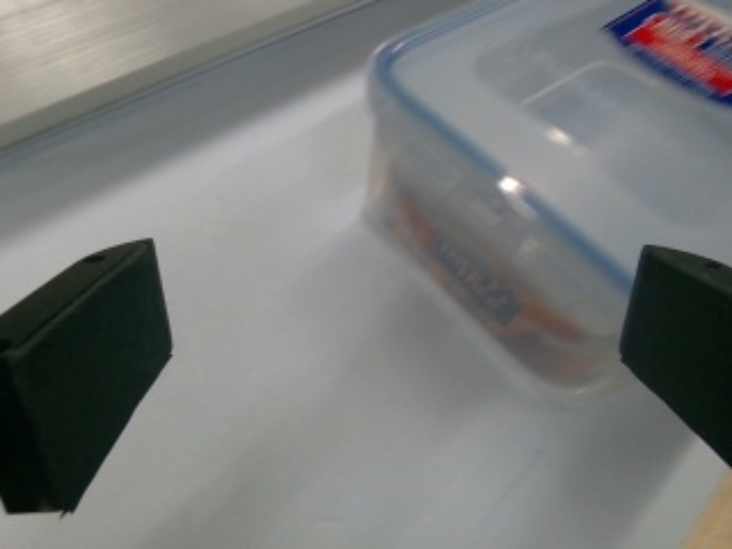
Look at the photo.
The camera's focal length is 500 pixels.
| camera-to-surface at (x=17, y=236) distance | 17.7 cm |
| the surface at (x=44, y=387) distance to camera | 6.4 cm |
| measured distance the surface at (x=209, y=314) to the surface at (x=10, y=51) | 15.0 cm |
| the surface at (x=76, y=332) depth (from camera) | 7.0 cm |
